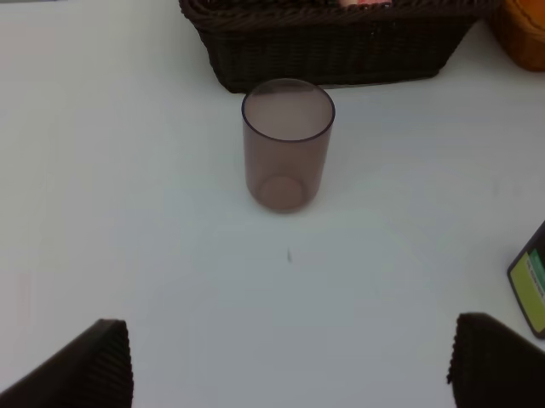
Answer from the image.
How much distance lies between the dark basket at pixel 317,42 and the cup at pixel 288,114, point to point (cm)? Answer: 11.2 centimetres
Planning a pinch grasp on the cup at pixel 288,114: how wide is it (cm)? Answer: 6.0 centimetres
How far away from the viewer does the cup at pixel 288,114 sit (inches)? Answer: 15.7 inches
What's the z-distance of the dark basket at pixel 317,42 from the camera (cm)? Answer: 47.4 centimetres
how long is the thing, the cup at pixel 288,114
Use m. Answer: 0.105 metres
